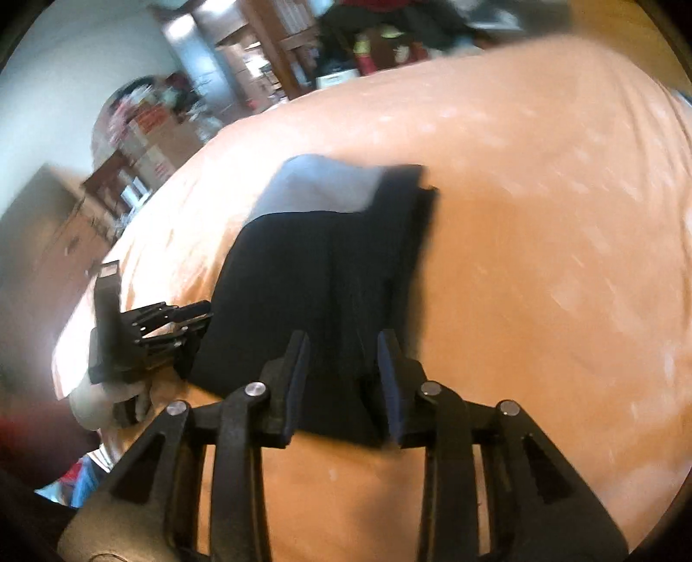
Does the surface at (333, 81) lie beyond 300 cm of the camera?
Nope
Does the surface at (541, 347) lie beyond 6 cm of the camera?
Yep
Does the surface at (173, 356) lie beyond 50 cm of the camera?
Nope
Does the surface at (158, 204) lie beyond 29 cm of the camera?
Yep
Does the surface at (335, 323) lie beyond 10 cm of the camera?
Yep
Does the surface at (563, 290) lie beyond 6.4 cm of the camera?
Yep
